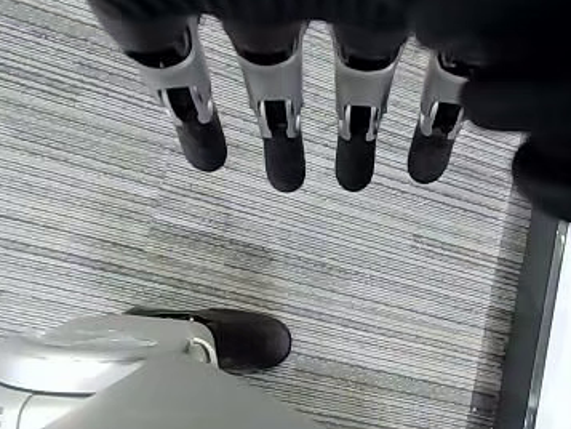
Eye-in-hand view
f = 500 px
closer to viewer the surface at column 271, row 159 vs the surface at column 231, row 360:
surface at column 271, row 159
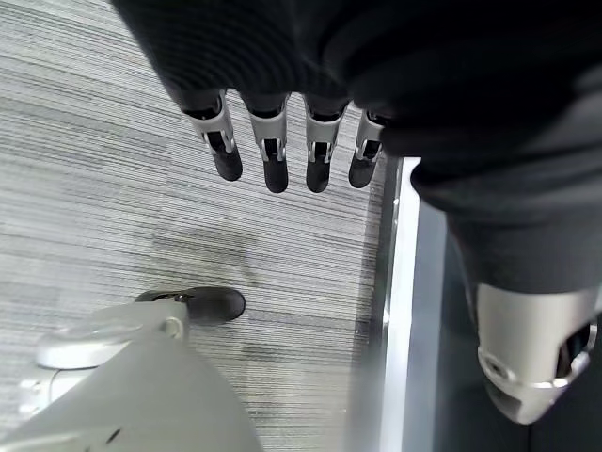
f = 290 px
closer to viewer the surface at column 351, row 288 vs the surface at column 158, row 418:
surface at column 158, row 418
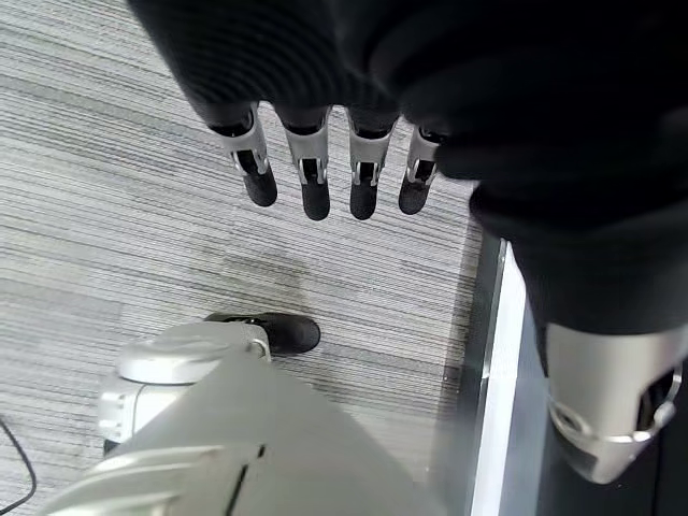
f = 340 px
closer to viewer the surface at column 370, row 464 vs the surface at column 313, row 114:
surface at column 370, row 464
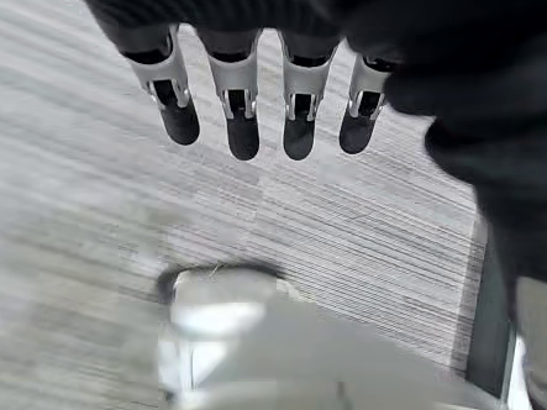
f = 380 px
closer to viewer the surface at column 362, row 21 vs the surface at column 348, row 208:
surface at column 362, row 21
